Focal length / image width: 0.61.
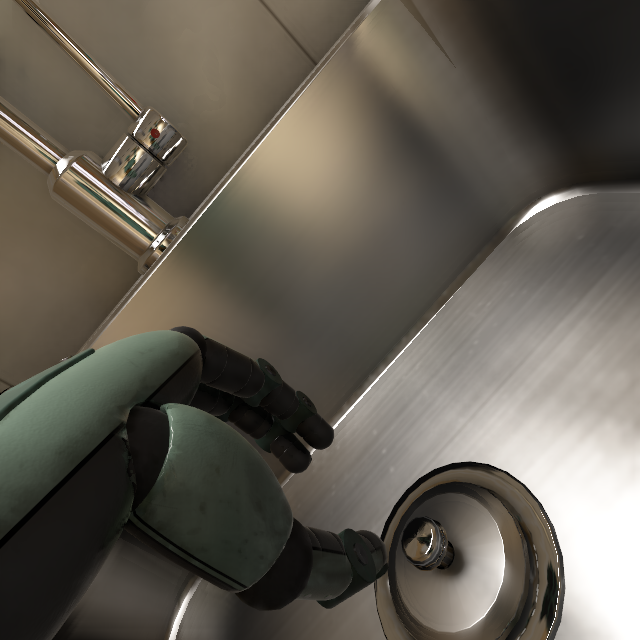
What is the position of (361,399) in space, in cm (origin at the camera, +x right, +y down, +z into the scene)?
(3.1, 6.0, 30.2)

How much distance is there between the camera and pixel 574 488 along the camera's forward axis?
0.521 ft

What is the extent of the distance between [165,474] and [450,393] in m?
0.200

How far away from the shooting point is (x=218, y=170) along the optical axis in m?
0.359

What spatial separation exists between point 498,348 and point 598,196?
0.118 meters

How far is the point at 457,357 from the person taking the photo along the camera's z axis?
0.831 ft

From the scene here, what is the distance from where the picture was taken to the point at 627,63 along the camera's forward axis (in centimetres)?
18.5

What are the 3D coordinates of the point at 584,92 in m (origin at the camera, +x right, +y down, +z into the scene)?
(0.141, -0.121, 0.212)

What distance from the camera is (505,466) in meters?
0.185

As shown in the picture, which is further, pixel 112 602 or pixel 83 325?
pixel 83 325

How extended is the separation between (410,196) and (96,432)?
258 millimetres

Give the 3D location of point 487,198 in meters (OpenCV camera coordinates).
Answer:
(0.121, -0.088, 0.289)

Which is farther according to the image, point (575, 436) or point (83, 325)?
point (83, 325)

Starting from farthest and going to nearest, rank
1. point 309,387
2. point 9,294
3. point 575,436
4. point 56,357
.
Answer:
point 56,357 > point 9,294 > point 309,387 > point 575,436

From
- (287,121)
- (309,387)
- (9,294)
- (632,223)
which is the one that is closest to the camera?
(632,223)

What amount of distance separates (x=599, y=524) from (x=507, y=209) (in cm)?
21.7

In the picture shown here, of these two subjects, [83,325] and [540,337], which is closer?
[540,337]

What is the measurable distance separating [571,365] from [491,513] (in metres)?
0.080

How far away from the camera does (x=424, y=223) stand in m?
0.285

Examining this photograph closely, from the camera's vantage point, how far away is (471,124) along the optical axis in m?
0.267

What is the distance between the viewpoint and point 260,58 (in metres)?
0.342

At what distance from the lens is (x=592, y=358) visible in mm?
187

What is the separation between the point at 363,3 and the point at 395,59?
0.487 feet
